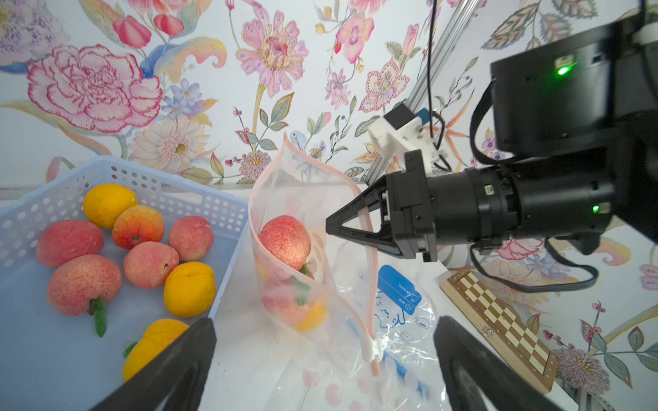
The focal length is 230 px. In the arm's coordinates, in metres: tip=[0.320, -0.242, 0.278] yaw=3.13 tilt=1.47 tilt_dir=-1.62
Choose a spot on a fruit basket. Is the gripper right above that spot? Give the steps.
Fruit basket: pixel (60, 365)
Going straight down, the gripper lands: below the picture
Gap right in the picture ≈ -0.193 m
Gap up in the picture ≈ 0.060 m
Picture right, in the arm's axes = (cos(yaw), sin(yaw)) = (cos(3.13), sin(3.13)) = (-1.000, 0.012)
Picture up, in the arm's axes = (-sin(yaw), cos(yaw)) = (-0.012, -1.000)
Move = gap right × picture right + gap up × picture up = -0.193 × (-1.000, 0.012) + 0.060 × (-0.012, -1.000) = (0.192, -0.062) m
Goal = tip + move = (0.320, -0.242) + (0.192, -0.062) = (0.512, -0.304) m
Distance to move = √(0.192² + (-0.062)²) = 0.202 m
Lined up (within 0.02 m)? 0.202 ≥ 0.02, so no
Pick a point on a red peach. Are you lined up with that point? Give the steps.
Red peach: pixel (151, 260)
Going straight down, the gripper lands: below the picture
Gap right in the picture ≈ -0.163 m
Gap up in the picture ≈ 0.159 m
Picture right, in the arm's axes = (cos(yaw), sin(yaw)) = (cos(3.13), sin(3.13)) = (-1.000, 0.012)
Picture up, in the arm's axes = (-sin(yaw), cos(yaw)) = (-0.012, -1.000)
Move = gap right × picture right + gap up × picture up = -0.163 × (-1.000, 0.012) + 0.159 × (-0.012, -1.000) = (0.161, -0.161) m
Goal = tip + move = (0.320, -0.242) + (0.161, -0.161) = (0.481, -0.403) m
Distance to move = √(0.161² + (-0.161)²) = 0.228 m
Lined up (within 0.02 m)? 0.228 ≥ 0.02, so no
